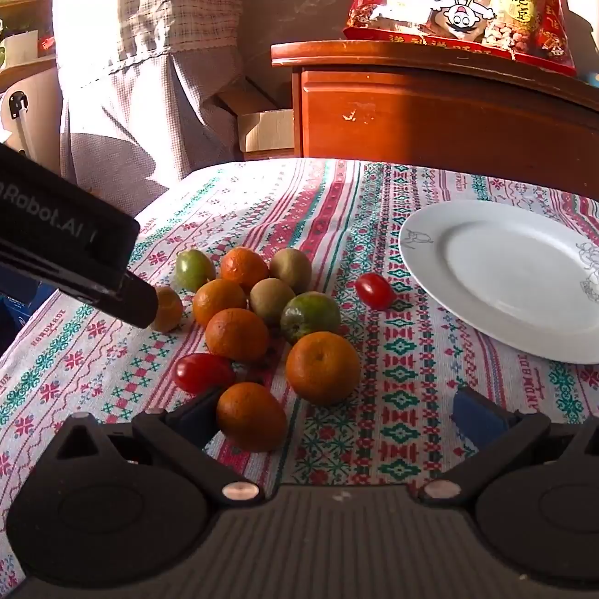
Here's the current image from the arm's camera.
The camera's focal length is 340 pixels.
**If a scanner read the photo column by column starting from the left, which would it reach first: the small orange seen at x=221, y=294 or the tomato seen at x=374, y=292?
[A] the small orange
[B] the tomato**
[A] the small orange

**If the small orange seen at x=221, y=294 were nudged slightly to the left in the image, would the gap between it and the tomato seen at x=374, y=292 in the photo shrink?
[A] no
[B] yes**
[A] no

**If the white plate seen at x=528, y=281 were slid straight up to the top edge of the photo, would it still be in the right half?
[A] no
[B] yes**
[B] yes

